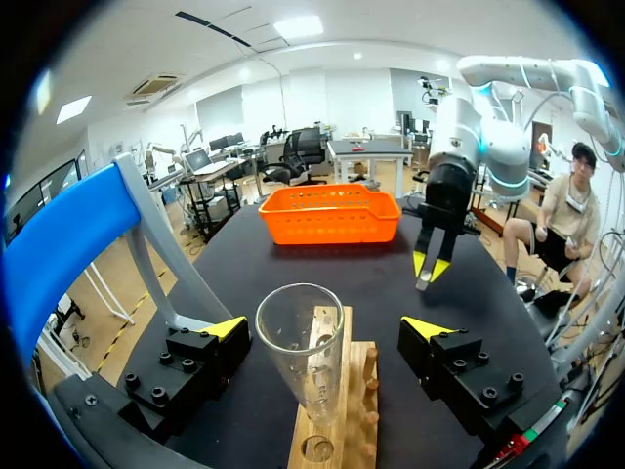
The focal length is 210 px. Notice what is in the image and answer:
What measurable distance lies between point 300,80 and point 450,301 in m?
5.349

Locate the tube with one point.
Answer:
(300, 342)

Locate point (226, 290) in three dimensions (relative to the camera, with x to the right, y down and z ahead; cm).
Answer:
(-17.6, 8.5, 34.4)

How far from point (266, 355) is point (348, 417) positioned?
134 millimetres

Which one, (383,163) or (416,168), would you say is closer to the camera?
(416,168)

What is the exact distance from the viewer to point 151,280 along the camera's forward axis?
0.215 metres

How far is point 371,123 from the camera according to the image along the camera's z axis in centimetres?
429.8

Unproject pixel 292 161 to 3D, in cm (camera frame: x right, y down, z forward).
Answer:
(-34.7, -95.3, 224.0)

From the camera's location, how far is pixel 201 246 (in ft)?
6.597

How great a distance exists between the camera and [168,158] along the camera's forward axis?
11.592ft

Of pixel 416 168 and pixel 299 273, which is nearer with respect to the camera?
pixel 299 273

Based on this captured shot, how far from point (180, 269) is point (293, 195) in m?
0.382

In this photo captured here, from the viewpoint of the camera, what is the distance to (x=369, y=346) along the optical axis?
0.225 metres

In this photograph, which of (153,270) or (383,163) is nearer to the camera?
(153,270)

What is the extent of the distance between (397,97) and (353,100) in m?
1.131

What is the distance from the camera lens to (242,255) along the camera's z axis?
0.432m

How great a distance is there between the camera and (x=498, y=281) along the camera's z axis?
0.953 feet

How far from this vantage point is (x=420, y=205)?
0.296m
